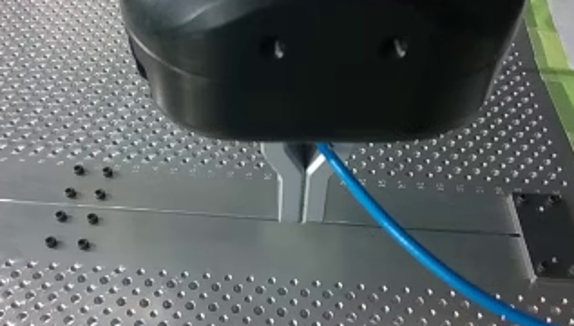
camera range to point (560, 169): 0.607 m.
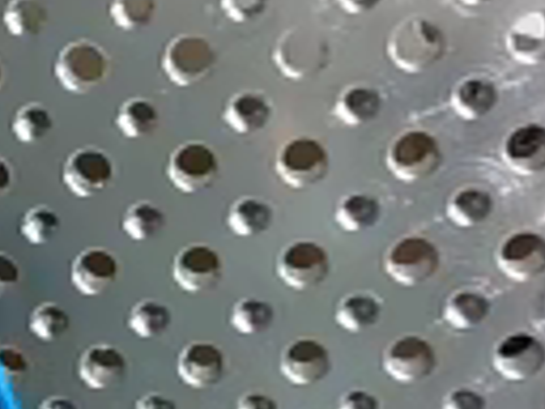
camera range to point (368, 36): 0.242 m.
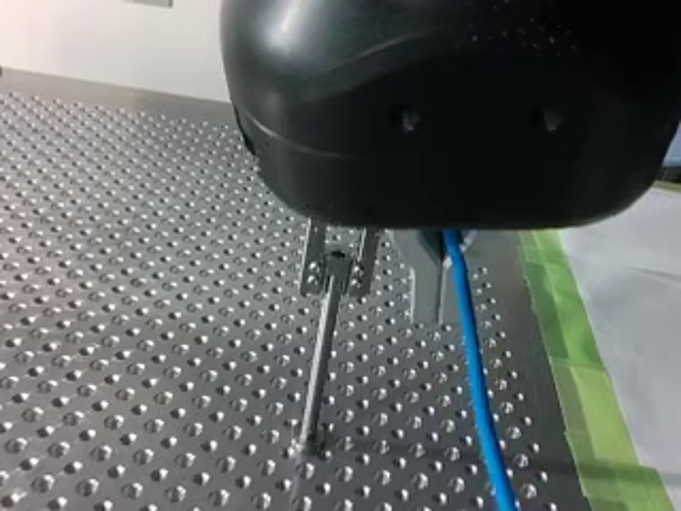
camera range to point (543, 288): 0.507 m.
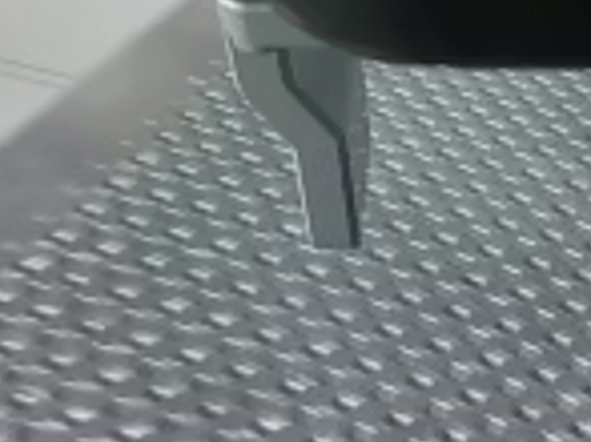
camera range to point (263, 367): 0.444 m.
